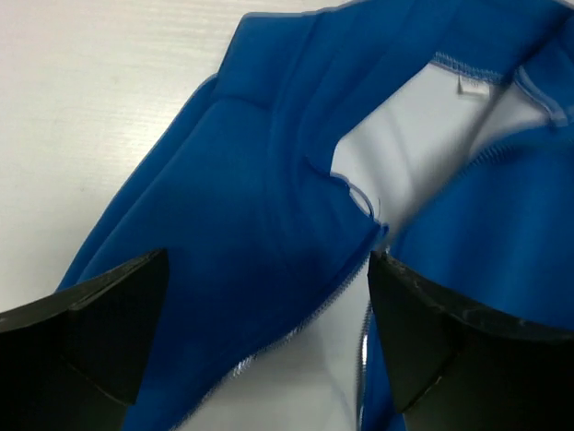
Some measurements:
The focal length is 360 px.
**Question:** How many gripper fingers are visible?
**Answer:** There are two gripper fingers visible.

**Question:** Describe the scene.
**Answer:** A blue fabric item, which looks like a garment, lies loosely folded on a pale surface. Its white inside shows between the blue folds, with a small white tag near the top right. Dark gripper fingers reach in from the lower corners.

**Question:** please estimate depth for the small white tag at <472, 85>
Use cm. No need to be exact.
**Answer:** 25 centimetres.

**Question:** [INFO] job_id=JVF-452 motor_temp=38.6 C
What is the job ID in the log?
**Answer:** It is JVF-452.

**Question:** How far is pixel <392, 77> beyond pixel <170, 171> as seen from the camera? Use cm. No need to be exact.
**Answer:** 6 centimetres.

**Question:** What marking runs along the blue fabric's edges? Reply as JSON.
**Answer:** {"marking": "light-coloured stitching"}

**Question:** What is the Euclidean distance between the small white tag at <472, 85> and pixel <392, 77>? Use cm. No need to be exact.
**Answer:** 6 centimetres.

